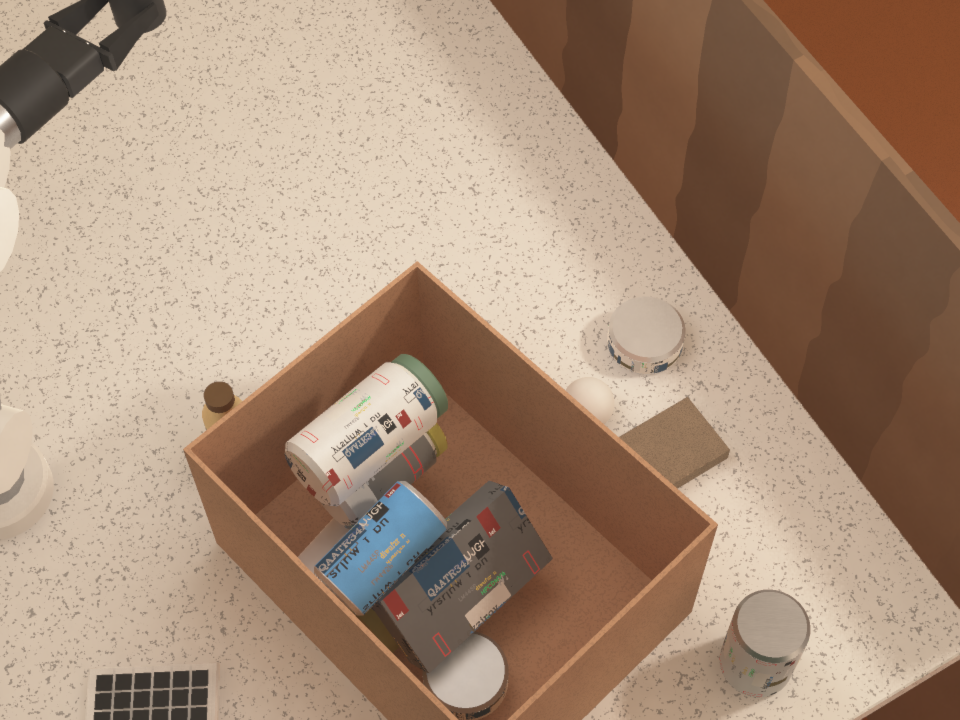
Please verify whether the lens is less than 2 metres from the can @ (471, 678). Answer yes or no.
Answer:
Yes
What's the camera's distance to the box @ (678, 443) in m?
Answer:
1.7 metres
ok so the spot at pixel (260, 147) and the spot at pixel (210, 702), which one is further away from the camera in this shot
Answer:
The spot at pixel (260, 147)
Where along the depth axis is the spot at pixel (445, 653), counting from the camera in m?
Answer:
1.6 metres
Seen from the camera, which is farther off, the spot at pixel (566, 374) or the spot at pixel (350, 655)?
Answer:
The spot at pixel (566, 374)
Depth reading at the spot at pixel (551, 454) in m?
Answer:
1.7 metres
